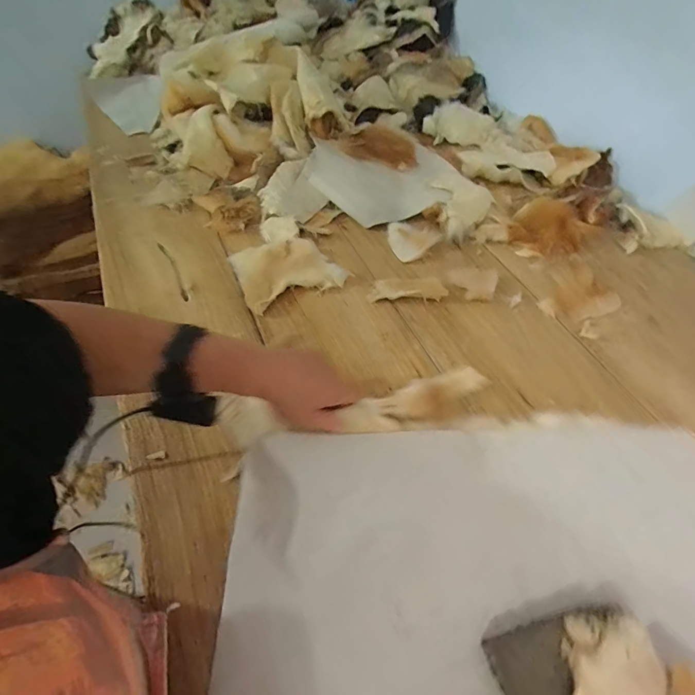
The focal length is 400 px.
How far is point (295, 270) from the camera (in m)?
0.67
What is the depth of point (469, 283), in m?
0.65
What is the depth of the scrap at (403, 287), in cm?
64.8
